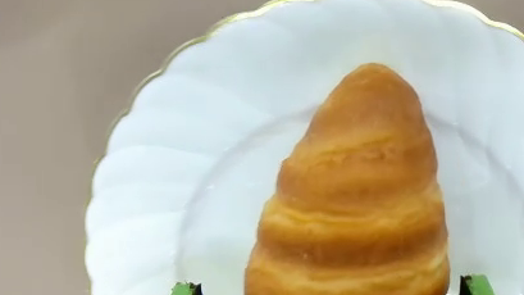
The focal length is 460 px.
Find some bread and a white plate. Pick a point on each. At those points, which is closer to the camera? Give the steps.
Bread: at (347, 234), depth ~ 13.3 cm
White plate: at (156, 169), depth ~ 16.6 cm
Compare the depths: 13.3 < 16.6
Closer to the camera: bread
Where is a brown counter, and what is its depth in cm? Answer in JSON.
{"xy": [16, 40], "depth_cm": 17.2}
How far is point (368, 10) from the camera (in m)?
0.142
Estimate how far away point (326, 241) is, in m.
0.135
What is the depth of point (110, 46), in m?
0.169
